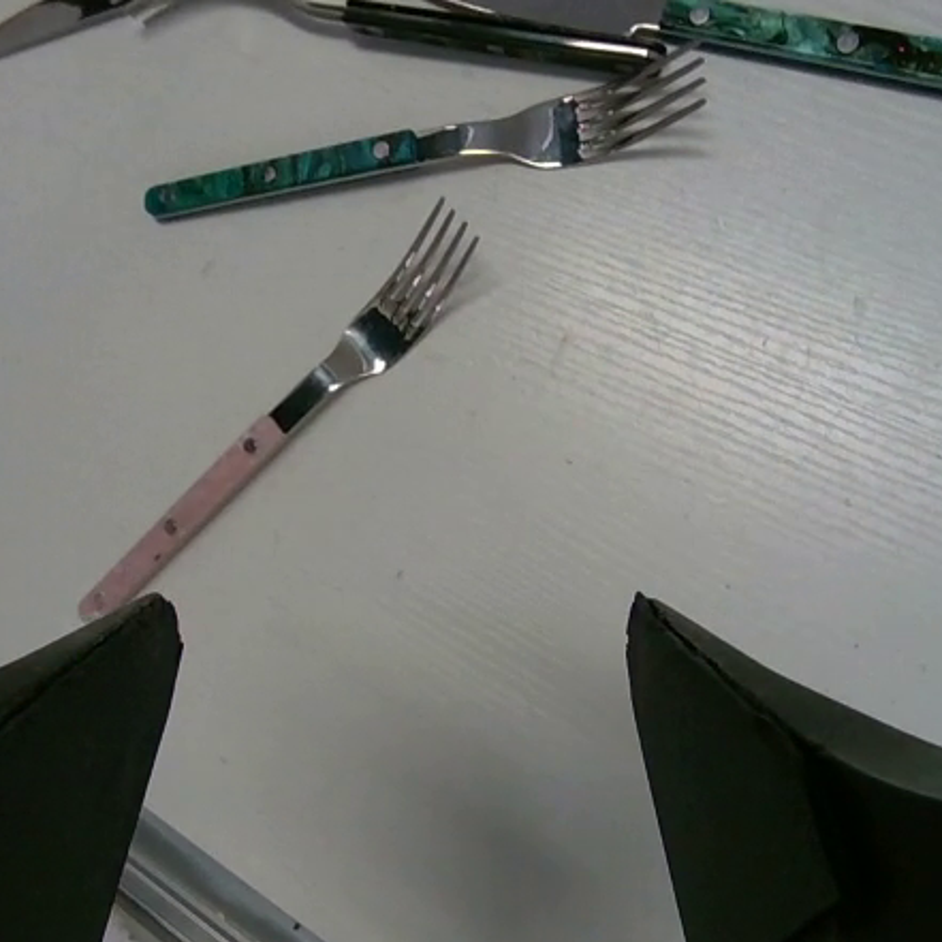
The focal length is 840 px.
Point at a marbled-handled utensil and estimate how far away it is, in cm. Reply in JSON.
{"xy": [400, 315], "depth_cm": 30.0}
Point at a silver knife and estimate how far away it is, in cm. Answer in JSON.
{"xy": [928, 63], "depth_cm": 24.4}
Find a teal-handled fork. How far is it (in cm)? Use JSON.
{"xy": [586, 127], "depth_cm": 28.1}
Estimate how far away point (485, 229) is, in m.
0.293
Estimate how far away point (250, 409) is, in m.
0.321
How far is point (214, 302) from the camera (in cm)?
32.8
